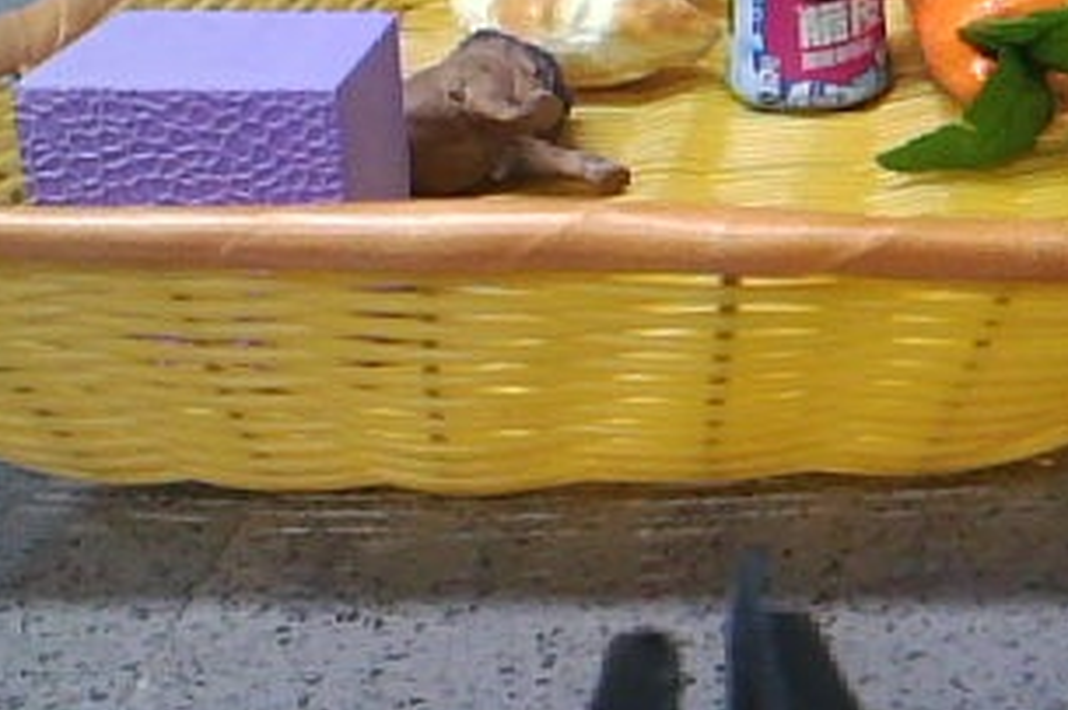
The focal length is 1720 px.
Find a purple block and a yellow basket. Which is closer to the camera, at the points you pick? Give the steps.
Purple block: at (173, 106), depth ≈ 31.6 cm
Yellow basket: at (786, 306), depth ≈ 25.2 cm
Depths: 25.2 < 31.6
Closer: yellow basket
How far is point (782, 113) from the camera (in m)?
0.498
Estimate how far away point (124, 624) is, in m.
0.293
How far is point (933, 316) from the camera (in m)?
0.254
